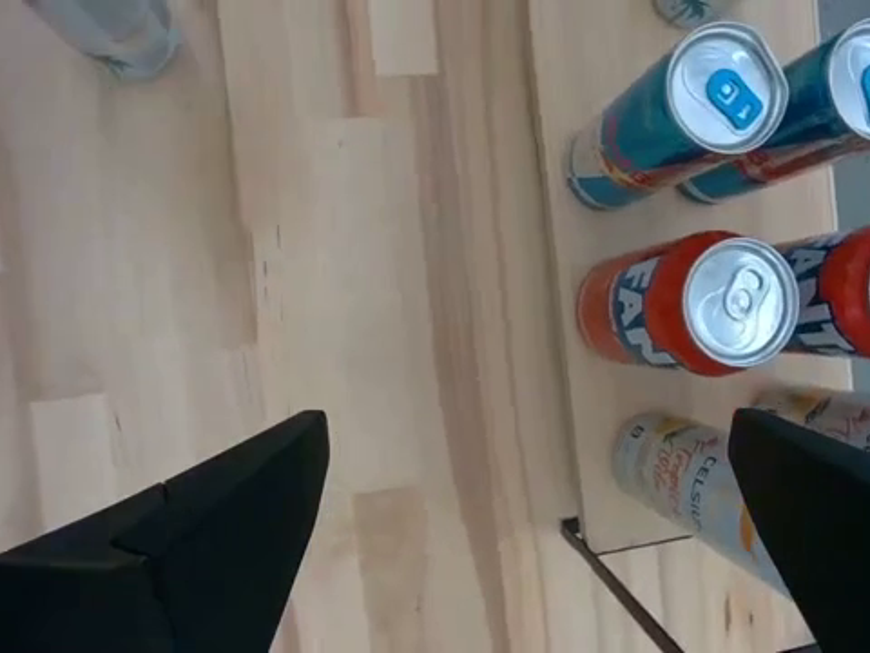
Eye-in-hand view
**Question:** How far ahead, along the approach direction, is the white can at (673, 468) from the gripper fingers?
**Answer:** about 15.6 cm

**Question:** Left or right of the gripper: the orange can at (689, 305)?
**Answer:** right

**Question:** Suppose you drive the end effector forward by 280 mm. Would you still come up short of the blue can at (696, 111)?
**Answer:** no

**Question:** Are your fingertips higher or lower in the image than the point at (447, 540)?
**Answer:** higher

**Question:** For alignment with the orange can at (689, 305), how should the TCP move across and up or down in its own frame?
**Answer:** right 7.7 cm, then down 2.1 cm

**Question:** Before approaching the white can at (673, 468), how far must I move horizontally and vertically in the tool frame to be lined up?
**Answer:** right 8.6 cm, then down 11.3 cm

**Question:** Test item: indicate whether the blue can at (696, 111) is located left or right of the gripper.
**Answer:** right

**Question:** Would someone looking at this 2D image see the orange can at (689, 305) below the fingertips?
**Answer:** no

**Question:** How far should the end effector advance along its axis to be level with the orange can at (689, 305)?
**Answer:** about 13.7 cm

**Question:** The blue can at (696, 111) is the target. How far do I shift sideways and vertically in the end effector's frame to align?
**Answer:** right 7.5 cm, then up 5.5 cm

